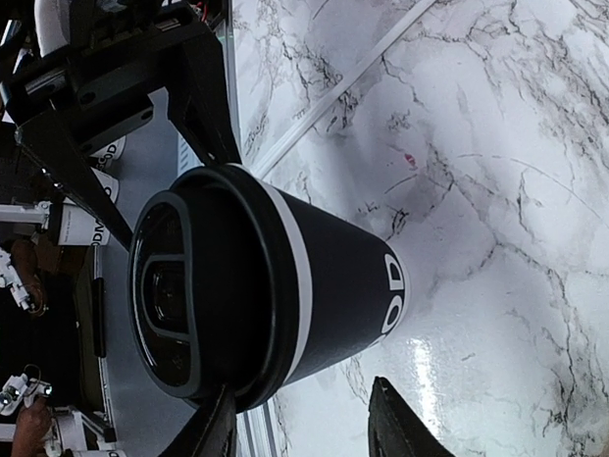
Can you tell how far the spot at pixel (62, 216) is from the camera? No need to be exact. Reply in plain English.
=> Somewhere near 50cm.
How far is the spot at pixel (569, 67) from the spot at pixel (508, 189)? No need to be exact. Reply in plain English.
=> About 8cm apart.
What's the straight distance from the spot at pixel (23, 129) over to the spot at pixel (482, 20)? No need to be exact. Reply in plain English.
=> Looks like 24cm.
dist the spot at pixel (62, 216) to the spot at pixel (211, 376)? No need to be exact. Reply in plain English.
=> Straight line: 59cm.
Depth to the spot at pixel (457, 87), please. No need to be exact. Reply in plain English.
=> About 17cm from the camera.
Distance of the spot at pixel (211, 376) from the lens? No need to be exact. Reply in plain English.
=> It's 9cm away.
